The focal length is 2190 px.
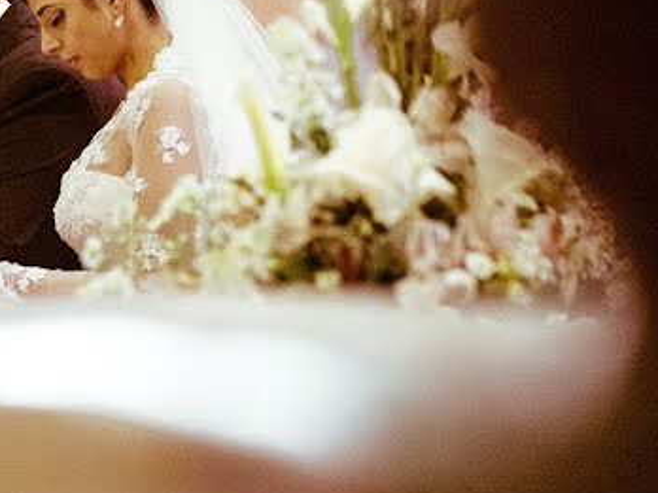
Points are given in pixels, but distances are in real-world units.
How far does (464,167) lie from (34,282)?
2.24 metres

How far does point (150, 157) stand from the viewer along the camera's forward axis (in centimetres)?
392

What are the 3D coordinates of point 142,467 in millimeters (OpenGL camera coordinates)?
(-77, -91, -914)

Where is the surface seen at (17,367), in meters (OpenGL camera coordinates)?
(-0.15, -0.06, -1.03)

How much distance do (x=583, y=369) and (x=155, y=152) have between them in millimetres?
3136

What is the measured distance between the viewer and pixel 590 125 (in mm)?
755

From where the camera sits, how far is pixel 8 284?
13.0 ft

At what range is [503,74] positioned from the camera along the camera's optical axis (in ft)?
2.56

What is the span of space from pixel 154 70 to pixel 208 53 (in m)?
0.12

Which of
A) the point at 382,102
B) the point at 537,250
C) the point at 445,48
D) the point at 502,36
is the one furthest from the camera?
the point at 382,102

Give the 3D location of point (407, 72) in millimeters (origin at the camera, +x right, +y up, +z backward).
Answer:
(71, 158, -1989)

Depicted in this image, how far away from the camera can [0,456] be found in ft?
3.33

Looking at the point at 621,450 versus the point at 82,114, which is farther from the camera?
the point at 82,114

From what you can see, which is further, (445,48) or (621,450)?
(445,48)

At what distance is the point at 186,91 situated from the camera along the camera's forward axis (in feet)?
13.1

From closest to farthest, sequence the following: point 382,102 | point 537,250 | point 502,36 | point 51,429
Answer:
point 502,36 → point 51,429 → point 537,250 → point 382,102

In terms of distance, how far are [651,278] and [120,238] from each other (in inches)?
74.7

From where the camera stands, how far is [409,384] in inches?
33.6

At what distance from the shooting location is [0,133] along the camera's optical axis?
435 cm

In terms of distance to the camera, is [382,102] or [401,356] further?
[382,102]

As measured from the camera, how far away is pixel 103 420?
947 millimetres

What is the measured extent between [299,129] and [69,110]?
2.35 m

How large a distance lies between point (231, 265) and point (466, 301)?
1.07 ft
